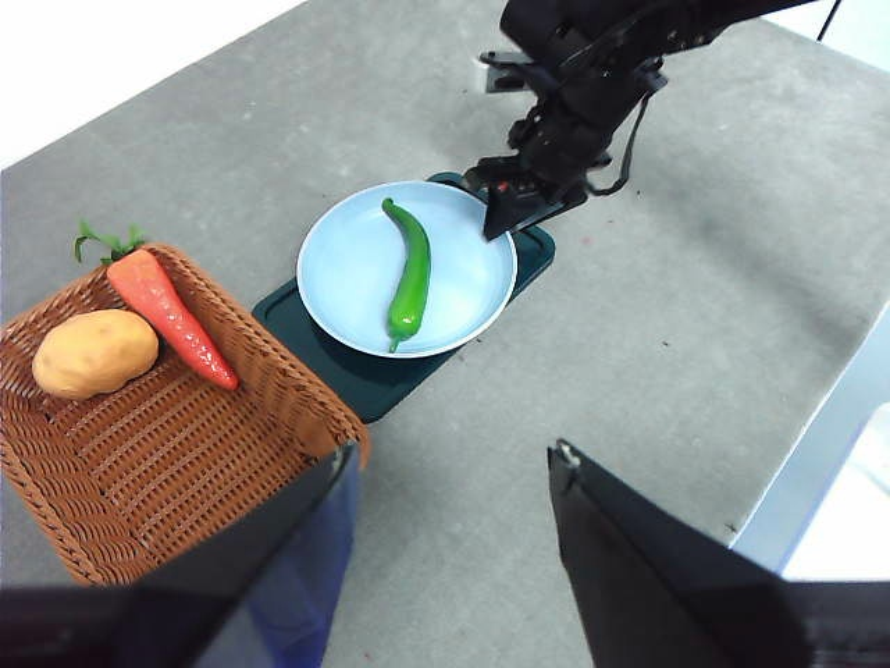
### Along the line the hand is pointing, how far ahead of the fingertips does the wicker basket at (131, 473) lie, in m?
0.302 meters

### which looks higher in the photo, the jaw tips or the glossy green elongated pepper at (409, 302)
the glossy green elongated pepper at (409, 302)

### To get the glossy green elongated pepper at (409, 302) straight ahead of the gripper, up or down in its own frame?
down

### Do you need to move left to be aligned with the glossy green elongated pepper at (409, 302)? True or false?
true

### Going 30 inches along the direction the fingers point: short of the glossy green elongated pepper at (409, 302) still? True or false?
false

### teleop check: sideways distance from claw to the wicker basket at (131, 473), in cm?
left: 24.7 centimeters

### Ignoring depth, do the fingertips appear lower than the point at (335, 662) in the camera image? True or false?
false

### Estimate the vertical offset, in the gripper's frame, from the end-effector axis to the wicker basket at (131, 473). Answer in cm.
down: 19.7 centimeters

